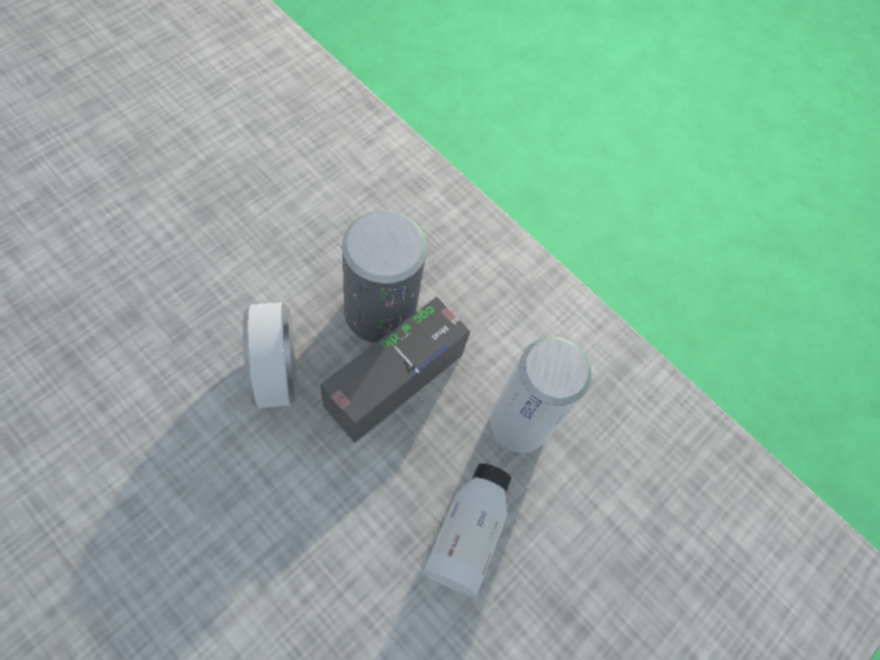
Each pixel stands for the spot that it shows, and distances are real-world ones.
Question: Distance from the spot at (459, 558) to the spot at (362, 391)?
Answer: Approx. 5.9 in

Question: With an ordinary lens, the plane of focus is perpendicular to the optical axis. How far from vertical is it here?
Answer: Approx. 64 degrees

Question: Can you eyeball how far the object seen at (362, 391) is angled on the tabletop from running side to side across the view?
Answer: Approx. 42 degrees

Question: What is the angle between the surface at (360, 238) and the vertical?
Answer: Approx. 90 degrees

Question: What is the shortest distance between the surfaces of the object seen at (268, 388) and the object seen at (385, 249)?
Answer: Approx. 1.9 in

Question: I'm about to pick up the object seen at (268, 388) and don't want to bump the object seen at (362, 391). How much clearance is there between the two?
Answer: Approx. 0.8 in

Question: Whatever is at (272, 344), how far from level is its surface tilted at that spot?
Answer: Approx. 13 degrees

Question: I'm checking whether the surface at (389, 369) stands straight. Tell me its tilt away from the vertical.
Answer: Approx. 90 degrees

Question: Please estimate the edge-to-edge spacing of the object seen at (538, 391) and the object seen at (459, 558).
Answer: Approx. 1.1 in

